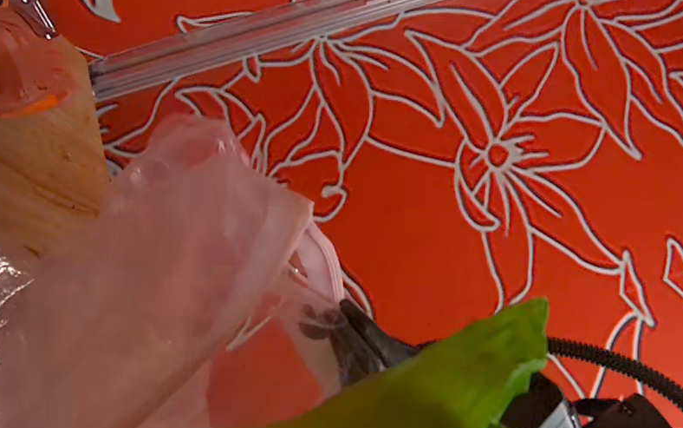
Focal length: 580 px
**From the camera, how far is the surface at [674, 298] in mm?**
655

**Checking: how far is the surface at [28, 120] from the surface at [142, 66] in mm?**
253

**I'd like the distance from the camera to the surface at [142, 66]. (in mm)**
803

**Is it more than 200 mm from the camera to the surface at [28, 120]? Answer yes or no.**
yes

